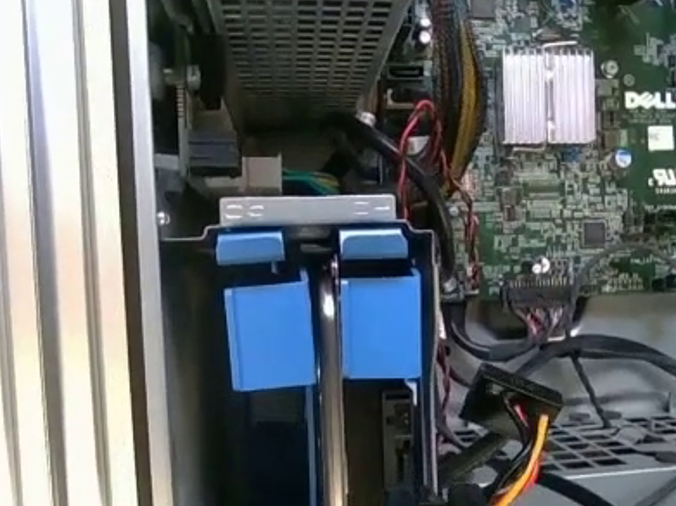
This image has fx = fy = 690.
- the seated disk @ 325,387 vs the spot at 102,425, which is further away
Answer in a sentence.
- The spot at 102,425 sits farther back.
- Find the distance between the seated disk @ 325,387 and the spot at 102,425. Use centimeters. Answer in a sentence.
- That's roughly 18.5 cm.
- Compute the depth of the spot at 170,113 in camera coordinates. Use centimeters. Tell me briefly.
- 19.2 cm from the camera.
